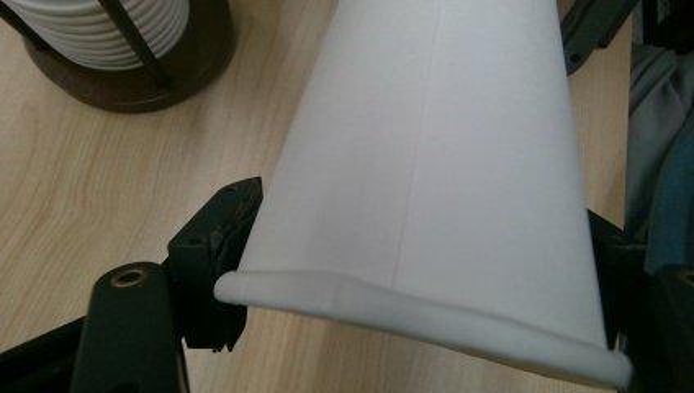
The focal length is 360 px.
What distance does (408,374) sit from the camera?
0.184m

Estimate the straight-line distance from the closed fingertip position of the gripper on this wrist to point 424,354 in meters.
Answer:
0.116

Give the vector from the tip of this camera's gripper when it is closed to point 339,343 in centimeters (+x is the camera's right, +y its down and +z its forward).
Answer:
(-1.4, 7.4, 7.1)

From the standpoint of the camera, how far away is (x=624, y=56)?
0.813ft

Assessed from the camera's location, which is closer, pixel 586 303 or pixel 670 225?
pixel 586 303

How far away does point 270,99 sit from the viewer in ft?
0.682

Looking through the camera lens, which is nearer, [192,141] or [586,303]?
[586,303]

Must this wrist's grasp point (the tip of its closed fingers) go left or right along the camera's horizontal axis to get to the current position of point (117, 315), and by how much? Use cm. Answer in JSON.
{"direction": "left", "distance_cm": 4.7}

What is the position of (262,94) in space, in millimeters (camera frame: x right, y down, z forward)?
(-49, -60, 208)

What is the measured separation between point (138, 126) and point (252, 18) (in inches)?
3.70

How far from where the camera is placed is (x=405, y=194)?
0.065 meters

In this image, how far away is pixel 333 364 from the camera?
0.180 m

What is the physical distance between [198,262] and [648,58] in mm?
347

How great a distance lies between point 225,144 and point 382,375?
0.149 m

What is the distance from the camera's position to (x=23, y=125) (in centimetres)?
18.7

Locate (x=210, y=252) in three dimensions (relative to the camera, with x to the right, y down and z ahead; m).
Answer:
(-0.027, 0.011, 0.069)

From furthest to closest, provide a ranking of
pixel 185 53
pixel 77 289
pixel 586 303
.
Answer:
pixel 185 53, pixel 77 289, pixel 586 303

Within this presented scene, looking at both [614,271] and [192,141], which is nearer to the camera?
[614,271]

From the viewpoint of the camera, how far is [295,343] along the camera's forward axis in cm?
18.0

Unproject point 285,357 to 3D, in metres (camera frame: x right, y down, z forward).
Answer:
(-0.031, 0.081, 0.178)

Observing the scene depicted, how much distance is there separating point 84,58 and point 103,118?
0.104ft

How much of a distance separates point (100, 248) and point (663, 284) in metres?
0.215

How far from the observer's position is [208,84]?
8.06 inches

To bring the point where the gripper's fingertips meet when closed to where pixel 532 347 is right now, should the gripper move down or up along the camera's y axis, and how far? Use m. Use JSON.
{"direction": "down", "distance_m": 0.021}

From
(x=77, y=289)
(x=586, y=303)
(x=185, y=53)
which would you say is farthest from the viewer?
(x=185, y=53)

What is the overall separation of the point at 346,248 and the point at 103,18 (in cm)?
16.3

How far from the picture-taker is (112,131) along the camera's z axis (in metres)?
0.192
